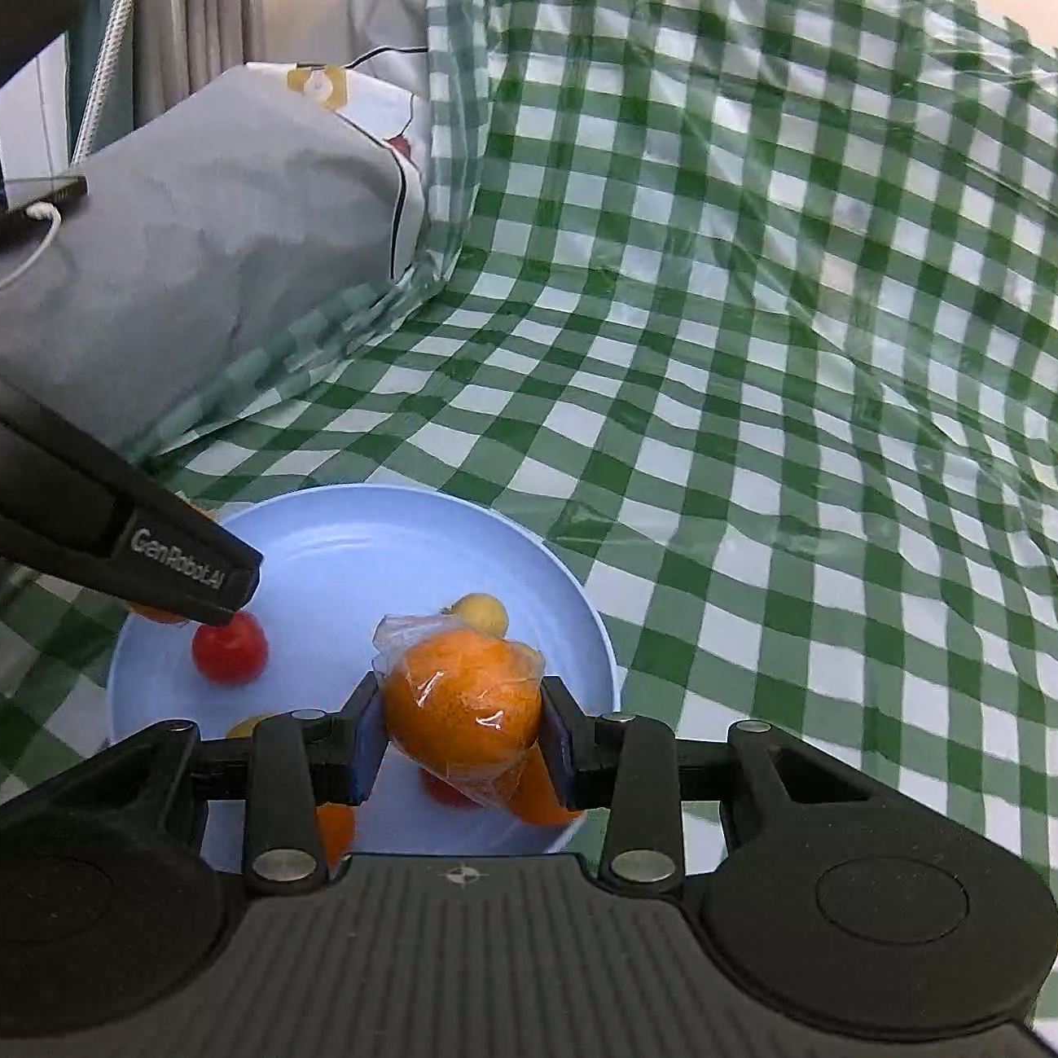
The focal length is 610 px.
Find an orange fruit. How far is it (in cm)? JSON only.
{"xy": [463, 704], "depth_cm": 12.0}
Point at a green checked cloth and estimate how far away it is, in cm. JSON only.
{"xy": [757, 306], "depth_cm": 44.2}
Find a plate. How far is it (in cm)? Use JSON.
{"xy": [354, 556], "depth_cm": 27.7}
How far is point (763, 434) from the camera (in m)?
0.378
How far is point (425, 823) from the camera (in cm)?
19.8
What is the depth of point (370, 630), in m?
0.253
